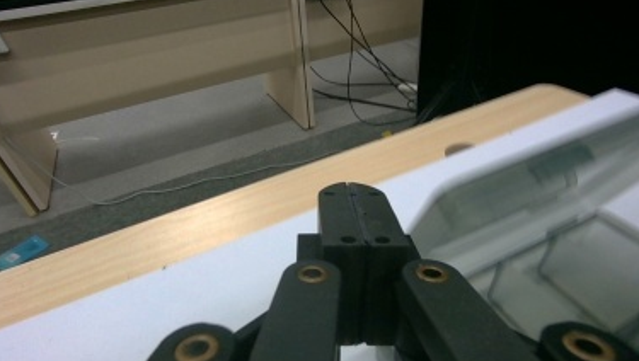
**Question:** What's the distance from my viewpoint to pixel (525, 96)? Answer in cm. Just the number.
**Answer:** 55.7

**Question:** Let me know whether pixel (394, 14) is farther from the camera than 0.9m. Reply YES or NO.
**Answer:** YES

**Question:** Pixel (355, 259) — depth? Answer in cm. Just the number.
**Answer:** 8.0

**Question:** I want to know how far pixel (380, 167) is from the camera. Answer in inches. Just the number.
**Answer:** 17.1

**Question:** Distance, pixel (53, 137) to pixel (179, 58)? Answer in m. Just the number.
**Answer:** 0.950

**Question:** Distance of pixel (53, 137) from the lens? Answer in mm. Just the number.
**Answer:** 1861

